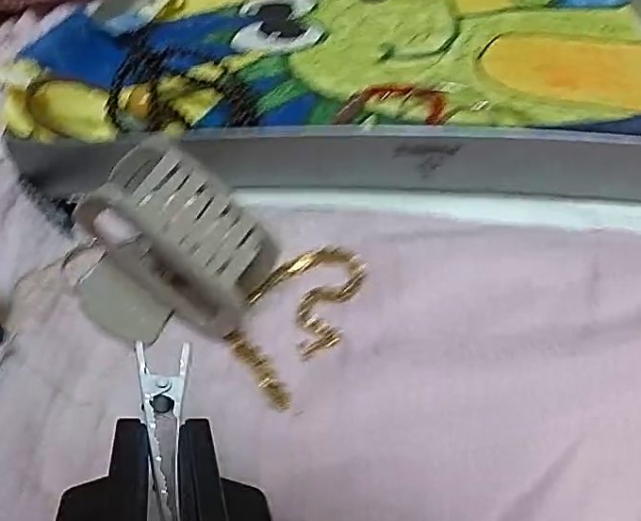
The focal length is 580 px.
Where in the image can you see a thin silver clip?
(160, 386)

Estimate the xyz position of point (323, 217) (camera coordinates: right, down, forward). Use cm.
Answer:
(0.1, -1.6, 22.1)

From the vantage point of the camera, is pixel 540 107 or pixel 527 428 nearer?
pixel 527 428

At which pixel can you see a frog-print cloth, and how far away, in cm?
[405,46], 30.1 cm

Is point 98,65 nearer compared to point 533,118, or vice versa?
point 533,118

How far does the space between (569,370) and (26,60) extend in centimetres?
27.5

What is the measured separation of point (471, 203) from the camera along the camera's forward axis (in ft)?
0.720

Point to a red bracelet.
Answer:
(396, 103)

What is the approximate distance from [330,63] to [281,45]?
3.8 centimetres

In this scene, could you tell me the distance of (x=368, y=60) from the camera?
0.294 m

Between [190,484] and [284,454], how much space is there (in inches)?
2.38

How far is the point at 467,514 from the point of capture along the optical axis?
137 millimetres

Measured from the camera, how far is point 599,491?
0.447 feet

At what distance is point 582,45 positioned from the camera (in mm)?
291

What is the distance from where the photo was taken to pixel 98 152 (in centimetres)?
21.9

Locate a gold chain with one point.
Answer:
(320, 292)

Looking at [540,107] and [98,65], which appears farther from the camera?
[98,65]

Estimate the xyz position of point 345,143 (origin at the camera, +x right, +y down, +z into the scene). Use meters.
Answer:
(0.010, -0.041, 0.206)

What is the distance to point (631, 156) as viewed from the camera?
192mm

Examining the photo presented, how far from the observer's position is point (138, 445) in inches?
4.13

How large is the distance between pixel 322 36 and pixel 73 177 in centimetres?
16.8
